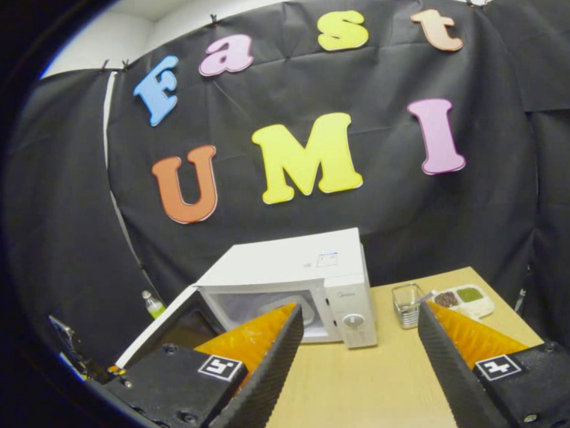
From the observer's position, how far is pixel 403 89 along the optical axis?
2.161ft

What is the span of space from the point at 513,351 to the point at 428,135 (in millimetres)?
828

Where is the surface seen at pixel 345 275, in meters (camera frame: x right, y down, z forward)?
(0.122, 0.146, 0.471)

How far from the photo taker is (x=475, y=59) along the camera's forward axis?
0.50 m

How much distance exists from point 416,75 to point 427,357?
1007 mm

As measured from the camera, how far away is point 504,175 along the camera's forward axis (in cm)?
59.3

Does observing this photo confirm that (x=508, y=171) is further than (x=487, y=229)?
No

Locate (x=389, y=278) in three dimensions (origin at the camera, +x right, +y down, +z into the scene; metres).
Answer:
(0.401, 0.296, 0.849)

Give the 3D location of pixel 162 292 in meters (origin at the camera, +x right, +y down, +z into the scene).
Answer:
(-0.740, 0.485, 1.168)

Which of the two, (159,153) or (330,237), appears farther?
(159,153)

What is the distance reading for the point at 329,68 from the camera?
0.71 metres

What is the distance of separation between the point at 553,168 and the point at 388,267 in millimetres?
820

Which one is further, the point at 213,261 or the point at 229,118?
the point at 213,261

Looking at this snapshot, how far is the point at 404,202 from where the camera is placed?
2.485ft

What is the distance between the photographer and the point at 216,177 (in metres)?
0.90

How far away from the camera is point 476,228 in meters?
0.69

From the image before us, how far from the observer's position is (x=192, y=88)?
2.696 feet

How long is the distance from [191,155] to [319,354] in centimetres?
90.1

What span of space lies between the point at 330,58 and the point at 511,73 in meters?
0.74

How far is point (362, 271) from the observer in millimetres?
469

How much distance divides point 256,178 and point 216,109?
1.183 feet
